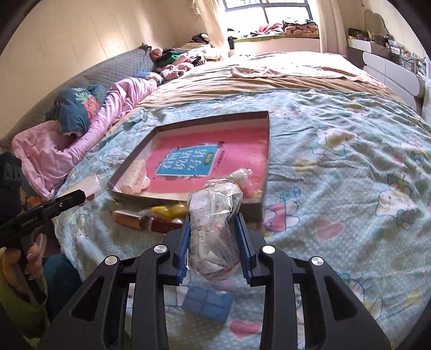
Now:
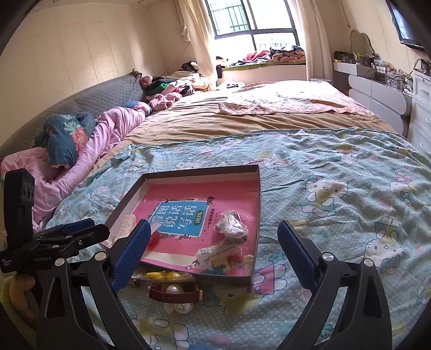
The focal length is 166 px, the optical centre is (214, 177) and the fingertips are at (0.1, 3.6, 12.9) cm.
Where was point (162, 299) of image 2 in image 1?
[165, 230]
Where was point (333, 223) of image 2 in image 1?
[344, 166]
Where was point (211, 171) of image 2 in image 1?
[221, 118]
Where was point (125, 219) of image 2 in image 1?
[135, 164]
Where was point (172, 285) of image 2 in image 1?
[177, 218]
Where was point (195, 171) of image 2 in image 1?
[206, 119]
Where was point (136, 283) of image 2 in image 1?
[142, 225]
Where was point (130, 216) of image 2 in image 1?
[140, 161]
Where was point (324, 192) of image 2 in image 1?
[334, 138]
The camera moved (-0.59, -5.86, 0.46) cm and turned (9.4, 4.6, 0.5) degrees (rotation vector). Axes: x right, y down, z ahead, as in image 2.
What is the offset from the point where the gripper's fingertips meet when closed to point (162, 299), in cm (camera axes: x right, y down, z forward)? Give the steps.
Same point in image 1: (165, 230)
Lens distortion: too large to triangulate
Depth by eye ≈ 14.9 cm
Right of the camera ≈ -6.1 cm
Down from the camera ≈ 14.4 cm
Offset = (right, down, depth) - fingertips = (-6.1, 14.4, 14.9) - (0.1, 3.6, 12.9) = (-6.2, 10.8, 2.0) cm
Is that point where the fingertips would close? no
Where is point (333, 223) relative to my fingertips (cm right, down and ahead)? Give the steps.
Same point in image 1: (344, 166)
Lens distortion: too large to triangulate
Depth by eye ≈ 20.8 cm
Right of the camera ≈ 19.2 cm
Down from the camera ≈ 7.4 cm
Offset = (right, down, depth) - fingertips = (19.2, 7.4, 20.8) - (0.1, 3.6, 12.9) = (19.1, 3.8, 7.9) cm
Is that point where the fingertips would close? no
